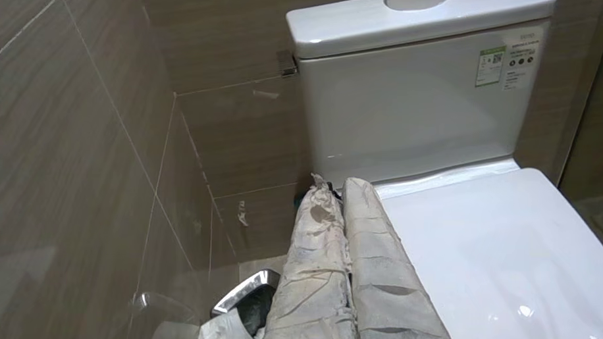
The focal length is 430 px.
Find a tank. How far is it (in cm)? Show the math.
Pixel: (419, 76)
Opposite edges: (305, 102), (540, 59)
Span in pixels = √((540 - 305)² + (102 - 59)²) = 239 px
True span ≈ 40.5 cm
Depth = focal length · true span / span in pixels = 430 · 40.5 / 239 = 72.9 cm
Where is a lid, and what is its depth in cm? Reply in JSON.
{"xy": [538, 306], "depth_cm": 59.6}
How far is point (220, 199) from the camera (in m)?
1.168
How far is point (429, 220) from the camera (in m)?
0.737
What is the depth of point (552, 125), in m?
1.115
